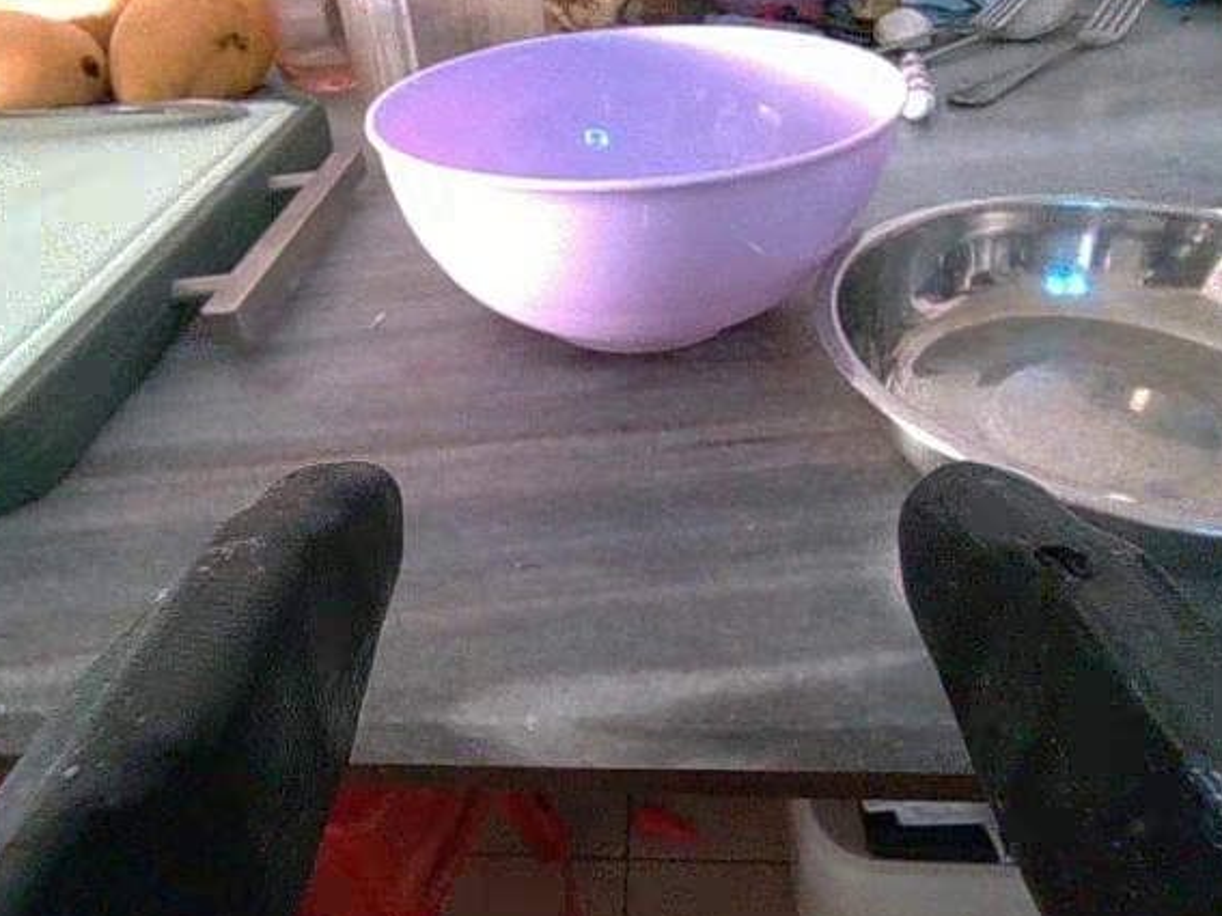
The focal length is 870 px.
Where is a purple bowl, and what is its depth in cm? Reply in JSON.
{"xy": [628, 188], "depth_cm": 17.3}
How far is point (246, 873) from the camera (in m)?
0.064
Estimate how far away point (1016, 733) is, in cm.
7.6
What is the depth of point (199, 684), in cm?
6.0
